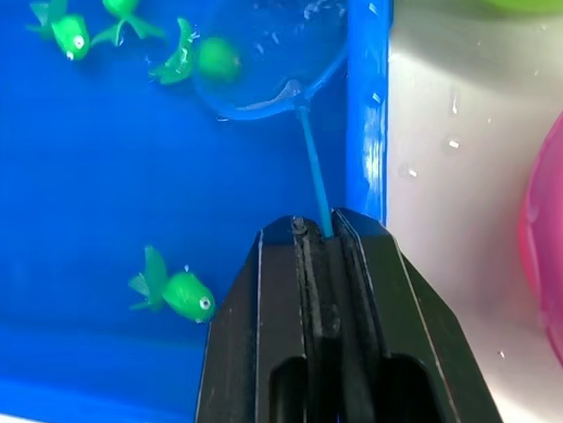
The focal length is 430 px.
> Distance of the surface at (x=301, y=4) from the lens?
Around 6.5 inches.
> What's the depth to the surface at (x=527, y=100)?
Around 6.3 inches.
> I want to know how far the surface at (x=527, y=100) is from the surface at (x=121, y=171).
Around 6.7 inches.
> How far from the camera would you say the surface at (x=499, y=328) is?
Around 6.2 inches.
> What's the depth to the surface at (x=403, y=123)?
Around 6.8 inches.
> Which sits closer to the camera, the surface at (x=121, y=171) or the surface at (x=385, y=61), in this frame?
The surface at (x=385, y=61).
